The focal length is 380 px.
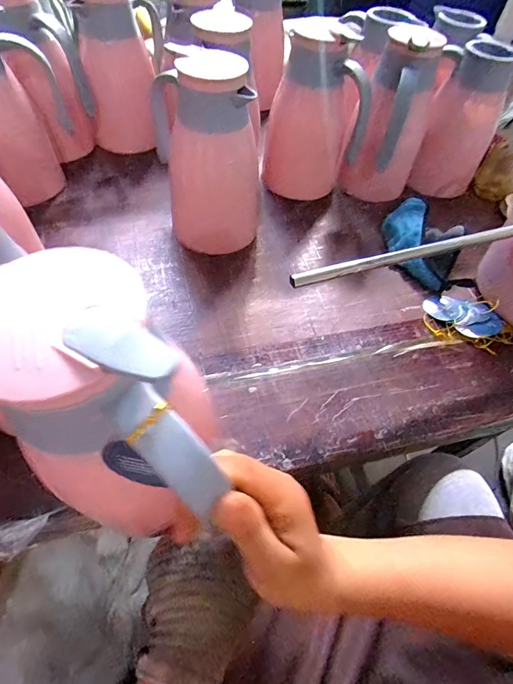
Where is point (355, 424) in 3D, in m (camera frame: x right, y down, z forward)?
(0.120, 0.100, 0.468)

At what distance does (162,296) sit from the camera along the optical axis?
1.857ft

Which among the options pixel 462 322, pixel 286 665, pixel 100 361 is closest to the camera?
pixel 100 361

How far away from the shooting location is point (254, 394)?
1.582 feet

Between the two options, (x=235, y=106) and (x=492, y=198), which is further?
(x=492, y=198)

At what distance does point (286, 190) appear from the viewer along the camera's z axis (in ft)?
2.61

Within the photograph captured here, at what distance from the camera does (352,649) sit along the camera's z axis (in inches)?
16.53

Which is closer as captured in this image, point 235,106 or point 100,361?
point 100,361

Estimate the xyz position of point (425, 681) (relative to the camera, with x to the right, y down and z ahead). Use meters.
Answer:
(0.175, 0.352, 0.399)

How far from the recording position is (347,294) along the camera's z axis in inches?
23.50

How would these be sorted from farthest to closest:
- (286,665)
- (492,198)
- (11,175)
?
(492,198), (11,175), (286,665)

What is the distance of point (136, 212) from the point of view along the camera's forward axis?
2.312ft

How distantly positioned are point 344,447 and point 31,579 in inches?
24.89

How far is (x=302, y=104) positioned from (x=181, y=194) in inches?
11.10

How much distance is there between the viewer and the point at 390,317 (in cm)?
57.3

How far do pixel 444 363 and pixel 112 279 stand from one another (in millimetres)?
481

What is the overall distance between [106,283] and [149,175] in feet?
2.09

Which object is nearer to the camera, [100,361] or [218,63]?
[100,361]

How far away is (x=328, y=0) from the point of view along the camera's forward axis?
2.00m

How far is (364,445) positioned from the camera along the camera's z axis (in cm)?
45.5

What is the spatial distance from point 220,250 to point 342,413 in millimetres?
321

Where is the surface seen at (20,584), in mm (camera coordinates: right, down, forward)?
(-415, 426, 676)

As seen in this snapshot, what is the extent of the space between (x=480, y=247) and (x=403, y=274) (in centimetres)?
11.4
